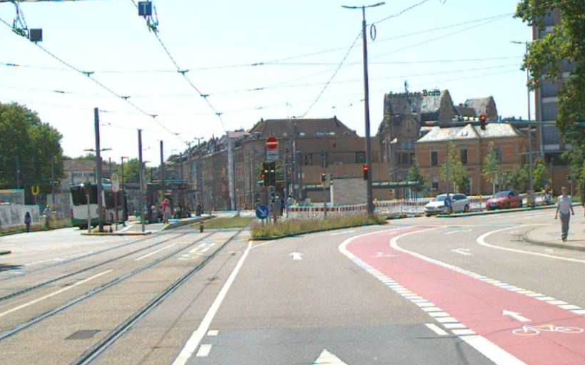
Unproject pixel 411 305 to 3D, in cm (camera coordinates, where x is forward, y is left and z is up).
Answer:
(1653, -170, -169)

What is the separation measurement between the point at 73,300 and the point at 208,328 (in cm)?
643

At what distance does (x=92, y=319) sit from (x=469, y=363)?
23.4 feet

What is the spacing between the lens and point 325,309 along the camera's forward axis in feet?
53.9

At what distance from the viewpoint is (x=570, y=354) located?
1090 centimetres

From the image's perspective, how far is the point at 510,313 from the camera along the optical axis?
14.9 m

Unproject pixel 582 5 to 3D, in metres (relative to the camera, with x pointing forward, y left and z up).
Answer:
(39.44, -10.02, 5.85)

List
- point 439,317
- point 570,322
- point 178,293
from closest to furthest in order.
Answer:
1. point 570,322
2. point 439,317
3. point 178,293

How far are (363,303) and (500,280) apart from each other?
499 centimetres

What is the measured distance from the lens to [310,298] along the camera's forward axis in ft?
60.7

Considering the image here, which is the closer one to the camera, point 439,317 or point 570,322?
point 570,322

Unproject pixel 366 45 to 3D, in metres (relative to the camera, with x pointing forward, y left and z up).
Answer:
(67.05, -4.30, 7.59)

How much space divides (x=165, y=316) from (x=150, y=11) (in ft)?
37.8

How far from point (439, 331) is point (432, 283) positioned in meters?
7.91

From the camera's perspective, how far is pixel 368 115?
220 feet

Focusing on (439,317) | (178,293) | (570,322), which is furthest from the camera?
(178,293)

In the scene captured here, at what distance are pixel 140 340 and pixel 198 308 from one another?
3854mm

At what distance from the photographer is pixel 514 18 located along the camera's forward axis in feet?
197

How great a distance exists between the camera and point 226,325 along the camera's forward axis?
14683 mm

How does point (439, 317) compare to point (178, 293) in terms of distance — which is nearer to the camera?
point (439, 317)

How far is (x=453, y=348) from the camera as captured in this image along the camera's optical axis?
1159cm

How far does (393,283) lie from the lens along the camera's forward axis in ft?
70.4
